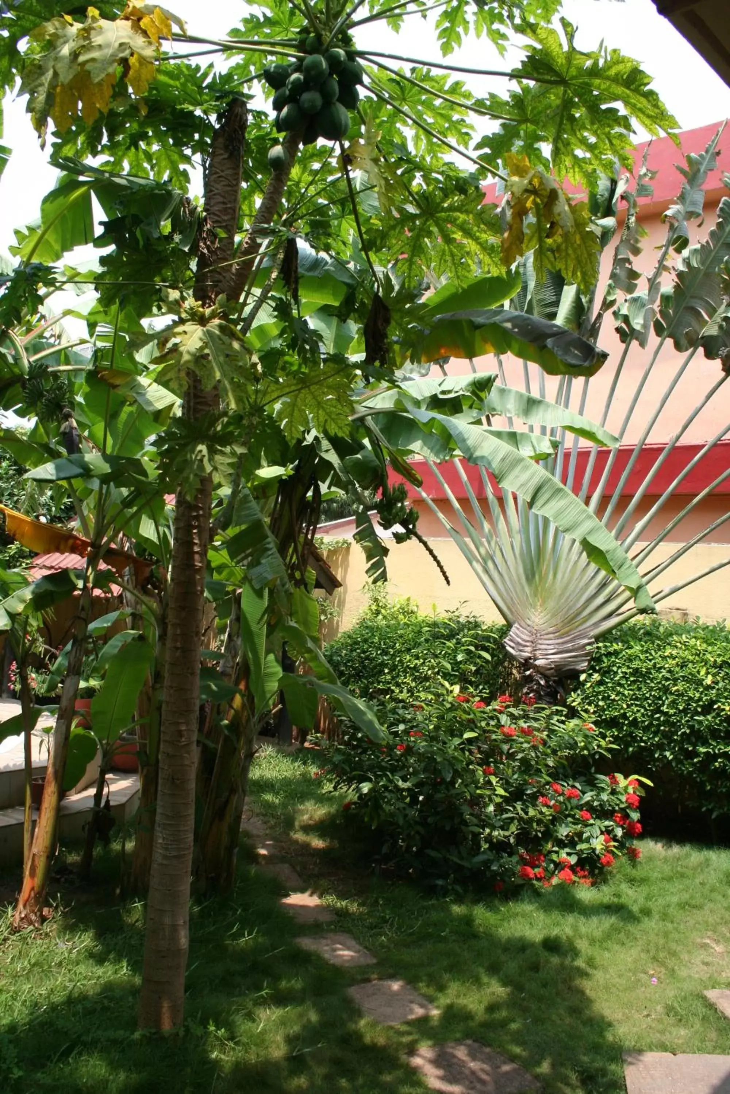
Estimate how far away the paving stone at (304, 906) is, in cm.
580.5
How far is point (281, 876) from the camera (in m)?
6.414
